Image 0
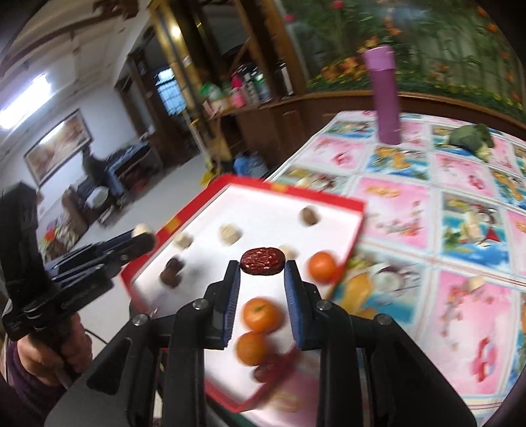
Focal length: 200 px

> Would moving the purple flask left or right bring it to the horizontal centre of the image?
left
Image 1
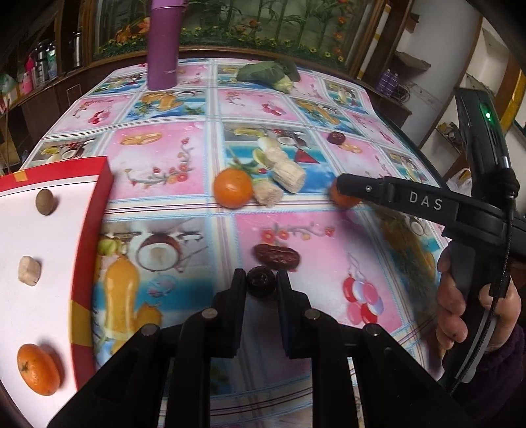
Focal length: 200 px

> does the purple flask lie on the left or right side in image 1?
left
